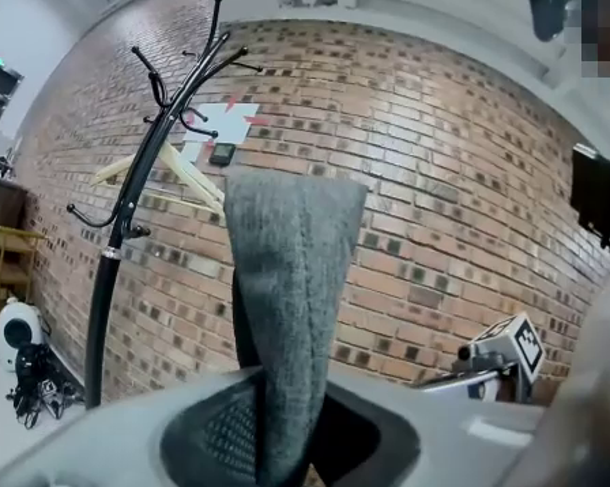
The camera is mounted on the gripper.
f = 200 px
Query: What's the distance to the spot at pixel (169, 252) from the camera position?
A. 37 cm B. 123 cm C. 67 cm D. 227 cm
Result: C
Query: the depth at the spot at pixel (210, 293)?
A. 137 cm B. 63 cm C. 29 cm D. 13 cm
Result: B
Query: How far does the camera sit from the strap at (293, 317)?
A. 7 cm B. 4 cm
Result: A
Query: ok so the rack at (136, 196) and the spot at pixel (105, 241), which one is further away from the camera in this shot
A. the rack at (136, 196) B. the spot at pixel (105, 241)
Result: B
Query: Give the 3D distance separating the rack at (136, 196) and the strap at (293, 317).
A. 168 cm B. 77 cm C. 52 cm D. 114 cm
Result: C
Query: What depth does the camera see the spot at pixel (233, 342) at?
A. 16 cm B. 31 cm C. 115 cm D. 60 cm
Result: D
